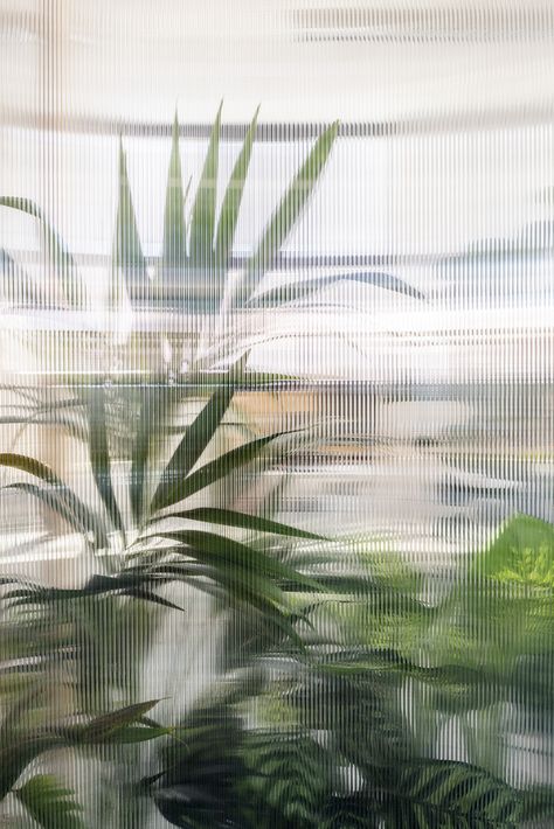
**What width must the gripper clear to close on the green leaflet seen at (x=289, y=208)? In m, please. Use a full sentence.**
From the image, the width of the green leaflet seen at (x=289, y=208) is estimated at 0.03 meters.

